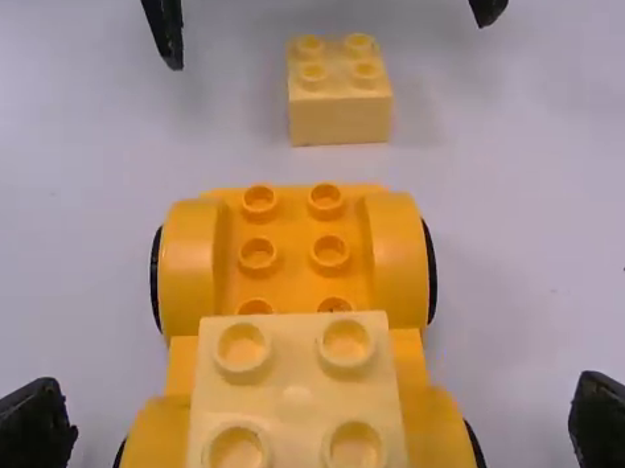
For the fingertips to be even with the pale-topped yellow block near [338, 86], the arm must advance 4 in.
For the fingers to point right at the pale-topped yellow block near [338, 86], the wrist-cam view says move up.
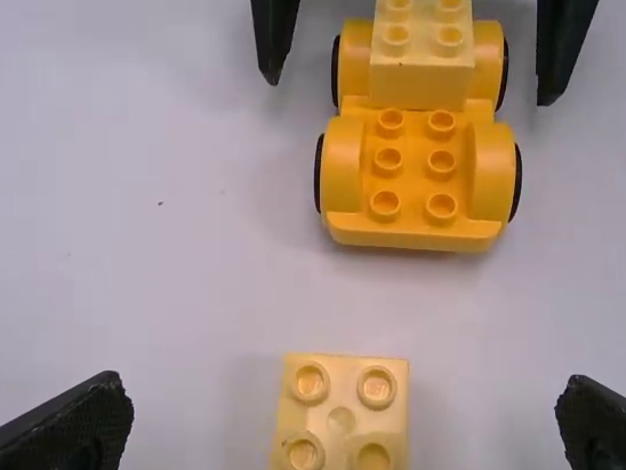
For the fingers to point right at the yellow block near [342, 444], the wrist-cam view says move down.
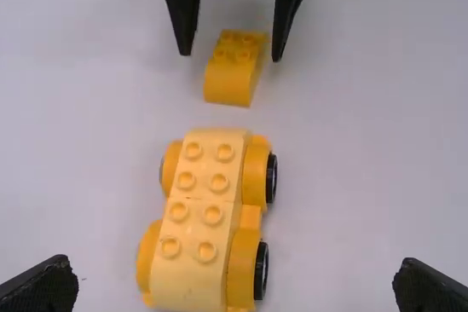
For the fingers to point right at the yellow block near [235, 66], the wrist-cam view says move up.
